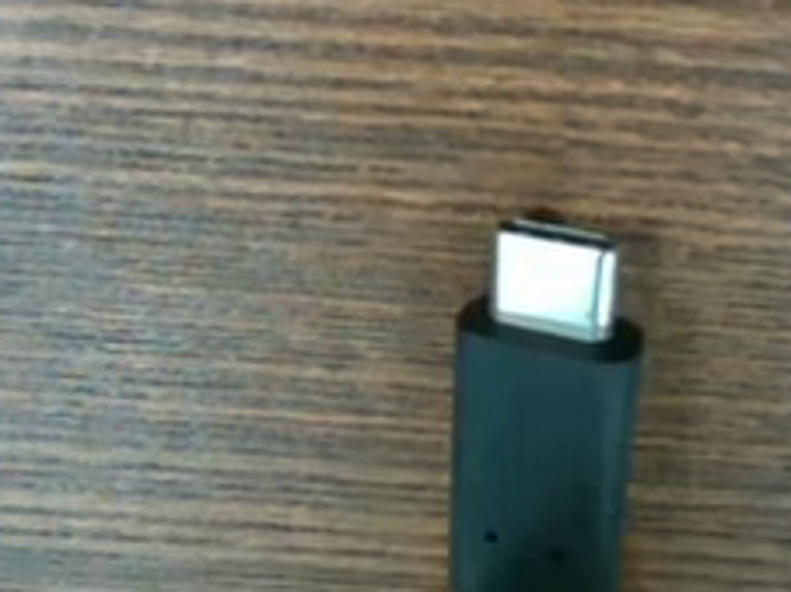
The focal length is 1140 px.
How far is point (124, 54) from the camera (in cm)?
6.9
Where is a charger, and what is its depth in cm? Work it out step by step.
Pixel: (551, 464)
Edge pixels: (451, 555), (622, 563)
Size in the image = sqrt((622 - 451)**2 + (563 - 555)**2) = 171 px
Actual size ~ 1.2 cm
Depth = focal length * actual size / size in the image = 1140 * 1.2 / 171 = 8.0 cm
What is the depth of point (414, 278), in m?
0.076
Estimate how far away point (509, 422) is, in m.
0.076
